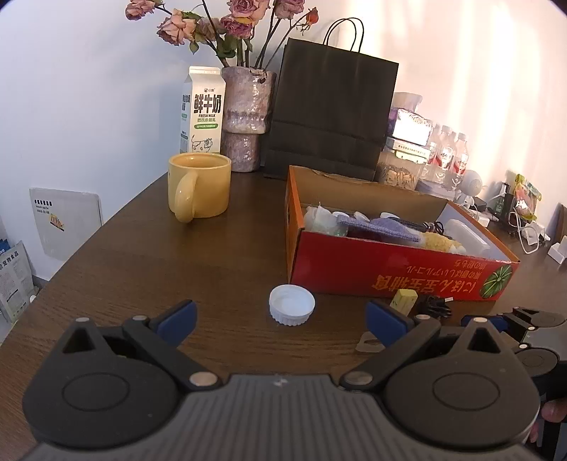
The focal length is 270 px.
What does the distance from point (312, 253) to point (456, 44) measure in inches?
31.45

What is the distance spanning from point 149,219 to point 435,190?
2.072 ft

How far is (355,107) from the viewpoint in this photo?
51.6cm

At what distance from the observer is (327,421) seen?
45 mm

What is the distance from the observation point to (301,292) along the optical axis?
24.5 cm

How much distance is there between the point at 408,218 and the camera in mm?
476

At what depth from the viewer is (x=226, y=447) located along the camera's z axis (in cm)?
3.7

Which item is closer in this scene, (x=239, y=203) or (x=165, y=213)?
(x=165, y=213)

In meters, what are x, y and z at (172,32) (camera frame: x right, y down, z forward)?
(-0.195, -0.364, 0.336)

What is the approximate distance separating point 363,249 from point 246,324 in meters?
0.126

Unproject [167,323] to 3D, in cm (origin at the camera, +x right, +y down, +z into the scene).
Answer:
(-4.7, 3.6, 9.8)

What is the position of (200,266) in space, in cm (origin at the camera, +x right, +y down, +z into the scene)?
(-9.0, 3.2, 28.4)

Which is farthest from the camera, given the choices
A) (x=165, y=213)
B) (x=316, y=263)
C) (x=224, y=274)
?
(x=165, y=213)

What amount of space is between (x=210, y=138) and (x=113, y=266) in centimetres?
35.5

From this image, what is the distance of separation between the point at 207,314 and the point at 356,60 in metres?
0.566

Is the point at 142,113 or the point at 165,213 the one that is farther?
the point at 142,113

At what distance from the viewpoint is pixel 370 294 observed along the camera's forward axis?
0.272 metres

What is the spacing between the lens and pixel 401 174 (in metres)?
0.580

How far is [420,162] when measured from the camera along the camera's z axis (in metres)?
0.549

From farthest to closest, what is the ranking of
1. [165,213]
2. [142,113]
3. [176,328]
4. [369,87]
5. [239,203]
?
[142,113]
[369,87]
[239,203]
[165,213]
[176,328]

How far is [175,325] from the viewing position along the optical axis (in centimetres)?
10.5

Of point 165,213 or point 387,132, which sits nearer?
point 165,213

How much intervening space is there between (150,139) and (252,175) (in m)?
0.346
